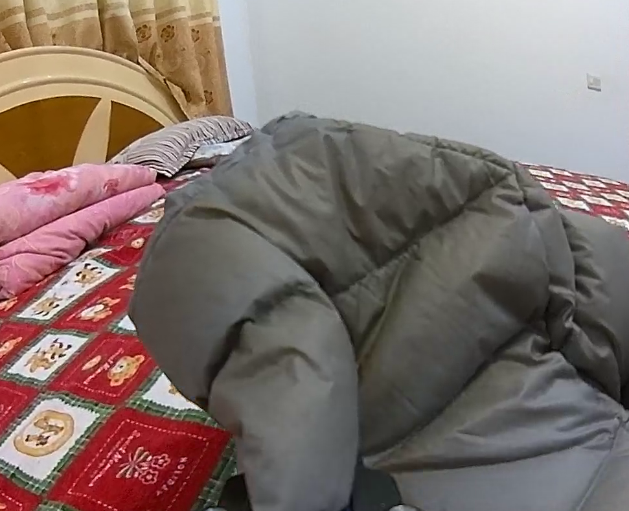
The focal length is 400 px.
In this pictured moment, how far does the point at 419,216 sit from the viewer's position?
151mm

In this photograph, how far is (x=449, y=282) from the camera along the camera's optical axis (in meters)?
0.134

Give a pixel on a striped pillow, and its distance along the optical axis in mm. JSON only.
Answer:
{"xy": [184, 142], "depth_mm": 1256}

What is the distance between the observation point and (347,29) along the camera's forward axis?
2.104m

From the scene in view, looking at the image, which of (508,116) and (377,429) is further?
(508,116)

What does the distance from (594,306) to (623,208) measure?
3.084ft

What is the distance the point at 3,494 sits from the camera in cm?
16.8

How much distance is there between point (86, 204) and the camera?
0.661 meters

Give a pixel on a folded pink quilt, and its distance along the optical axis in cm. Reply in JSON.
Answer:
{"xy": [15, 236], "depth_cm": 51.3}

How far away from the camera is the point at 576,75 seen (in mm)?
1751

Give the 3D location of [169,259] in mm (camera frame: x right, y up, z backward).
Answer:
(-46, 0, -122)

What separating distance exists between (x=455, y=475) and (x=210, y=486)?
0.512 feet

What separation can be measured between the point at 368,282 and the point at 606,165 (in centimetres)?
249.3

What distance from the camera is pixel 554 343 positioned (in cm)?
13.8

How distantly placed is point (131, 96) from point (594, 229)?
5.226 feet

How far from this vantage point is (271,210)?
0.446ft

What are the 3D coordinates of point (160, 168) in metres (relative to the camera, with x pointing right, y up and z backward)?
(-0.450, 0.275, -1.112)

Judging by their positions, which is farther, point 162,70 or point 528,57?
point 528,57

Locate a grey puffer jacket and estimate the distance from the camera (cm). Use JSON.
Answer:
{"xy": [385, 262], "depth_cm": 14.6}

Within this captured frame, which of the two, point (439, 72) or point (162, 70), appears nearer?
point (162, 70)
